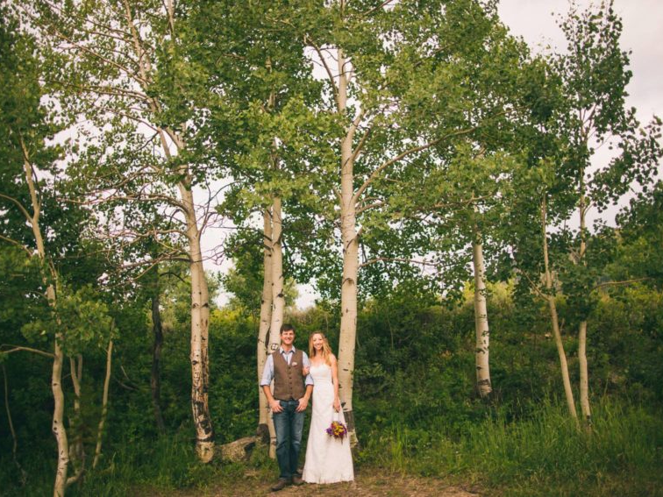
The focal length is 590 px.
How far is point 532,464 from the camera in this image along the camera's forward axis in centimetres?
834

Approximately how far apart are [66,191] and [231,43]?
391 cm

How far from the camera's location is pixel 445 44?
11.2 meters

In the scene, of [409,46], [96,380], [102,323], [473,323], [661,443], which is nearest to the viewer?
[102,323]

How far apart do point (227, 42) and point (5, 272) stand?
225 inches

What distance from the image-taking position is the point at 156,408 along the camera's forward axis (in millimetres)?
11472

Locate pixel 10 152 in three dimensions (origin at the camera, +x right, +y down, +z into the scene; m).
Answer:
(-4.13, -1.24, 7.51)

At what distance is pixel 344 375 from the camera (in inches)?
391

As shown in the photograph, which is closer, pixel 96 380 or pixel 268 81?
pixel 268 81

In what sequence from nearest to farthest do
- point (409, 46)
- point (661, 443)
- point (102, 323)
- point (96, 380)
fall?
point (102, 323)
point (661, 443)
point (409, 46)
point (96, 380)

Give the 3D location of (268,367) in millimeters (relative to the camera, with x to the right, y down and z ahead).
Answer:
(-903, 1718, 8432)

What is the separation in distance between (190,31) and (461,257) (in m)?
6.10

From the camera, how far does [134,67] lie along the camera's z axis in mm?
11352

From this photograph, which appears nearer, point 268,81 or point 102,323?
point 102,323

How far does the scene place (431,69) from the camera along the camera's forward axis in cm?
1061

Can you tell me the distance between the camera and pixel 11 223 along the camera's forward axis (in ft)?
28.2

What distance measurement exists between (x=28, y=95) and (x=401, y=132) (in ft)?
19.3

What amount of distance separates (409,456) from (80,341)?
534 centimetres

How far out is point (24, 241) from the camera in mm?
8933

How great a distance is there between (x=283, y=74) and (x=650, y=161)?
242 inches

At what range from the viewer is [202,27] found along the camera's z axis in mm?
10611

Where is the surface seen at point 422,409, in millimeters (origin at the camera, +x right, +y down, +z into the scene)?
(1799, 3199, 11620)

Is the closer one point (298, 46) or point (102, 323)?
point (102, 323)
